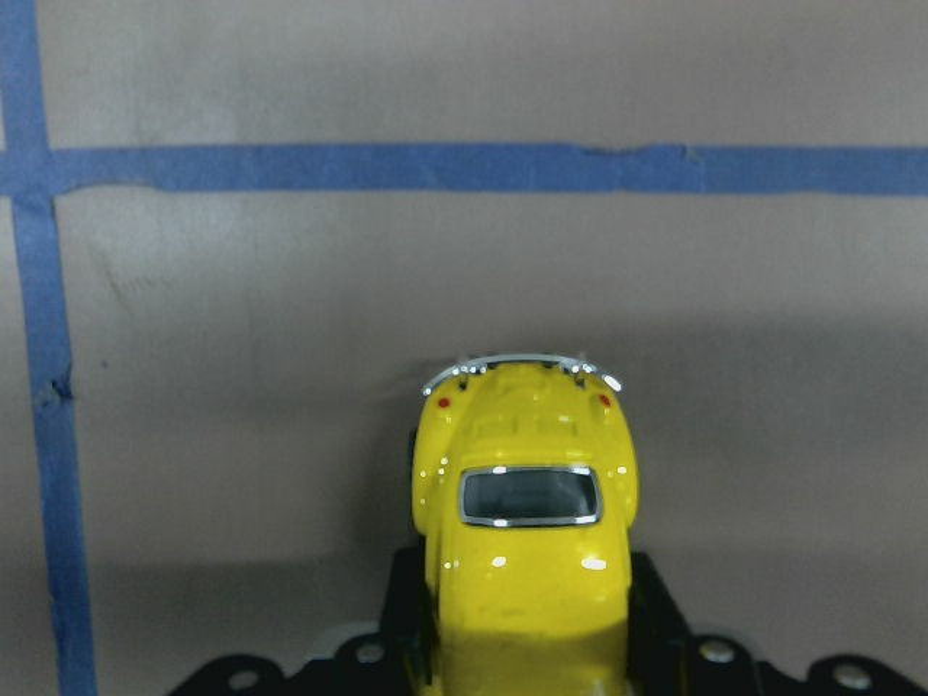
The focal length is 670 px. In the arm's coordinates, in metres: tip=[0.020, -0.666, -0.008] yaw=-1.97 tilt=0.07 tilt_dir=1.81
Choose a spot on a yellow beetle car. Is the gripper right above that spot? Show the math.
Yellow beetle car: pixel (527, 470)
Spot straight below the gripper: (519, 582)
Error right in the picture ≈ 0.001 m
Error up in the picture ≈ 0.039 m
Picture right, in the arm's axes = (cos(yaw), sin(yaw)) = (cos(-1.97), sin(-1.97)) = (-0.389, -0.921)
Picture up, in the arm's axes = (-sin(yaw), cos(yaw)) = (0.921, -0.389)
Move = error right × picture right + error up × picture up = 0.001 × (-0.389, -0.921) + 0.039 × (0.921, -0.389) = (0.036, -0.016) m
New position = tip + move = (0.020, -0.666) + (0.036, -0.016) = (0.056, -0.682) m
Distance to move = √(0.036² + (-0.016)²) = 0.039 m
Lined up (within 0.02 m)? 0.039 ≥ 0.02, so no
